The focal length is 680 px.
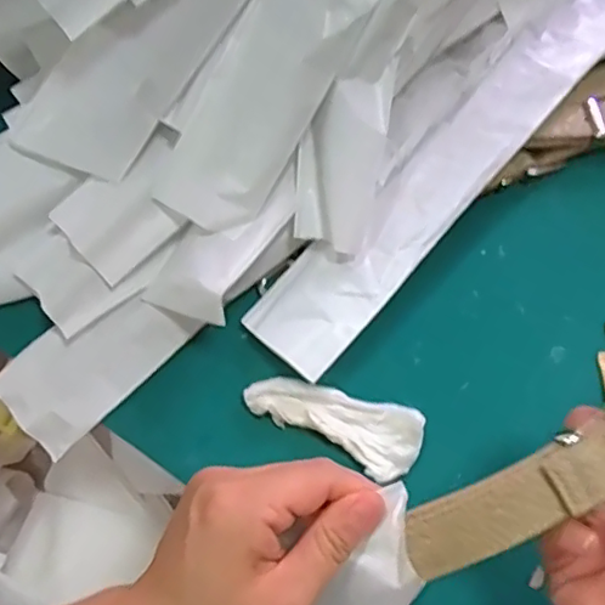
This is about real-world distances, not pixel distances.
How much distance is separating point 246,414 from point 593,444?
0.183 metres

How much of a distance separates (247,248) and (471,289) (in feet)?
0.450

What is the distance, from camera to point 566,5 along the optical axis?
44.6 centimetres

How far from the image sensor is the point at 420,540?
26.5cm

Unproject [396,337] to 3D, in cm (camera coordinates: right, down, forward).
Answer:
(5.4, 2.0, 39.0)

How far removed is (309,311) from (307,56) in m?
0.134

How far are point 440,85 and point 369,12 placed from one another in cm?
9.4

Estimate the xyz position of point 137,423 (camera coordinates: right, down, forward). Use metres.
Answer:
(-0.089, 0.066, 0.372)

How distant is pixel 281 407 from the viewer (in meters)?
0.365

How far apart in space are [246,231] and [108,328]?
0.095 metres

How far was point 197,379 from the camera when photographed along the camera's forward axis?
37.7 cm

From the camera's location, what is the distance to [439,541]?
0.876ft

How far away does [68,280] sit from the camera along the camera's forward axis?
0.380 m

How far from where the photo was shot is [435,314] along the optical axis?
39.4 cm

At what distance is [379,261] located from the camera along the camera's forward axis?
14.96 inches

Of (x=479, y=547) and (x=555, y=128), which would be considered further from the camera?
(x=555, y=128)

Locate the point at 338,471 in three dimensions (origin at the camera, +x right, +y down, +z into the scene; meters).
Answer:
(0.015, 0.069, 0.276)

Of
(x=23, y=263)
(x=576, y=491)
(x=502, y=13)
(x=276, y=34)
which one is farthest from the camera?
(x=502, y=13)

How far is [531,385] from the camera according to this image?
38.3 cm

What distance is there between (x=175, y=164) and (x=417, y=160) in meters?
0.139

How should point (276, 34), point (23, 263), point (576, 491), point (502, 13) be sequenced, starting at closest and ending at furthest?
point (576, 491), point (276, 34), point (23, 263), point (502, 13)

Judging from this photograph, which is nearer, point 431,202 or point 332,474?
point 332,474

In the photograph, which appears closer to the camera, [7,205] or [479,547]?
[479,547]
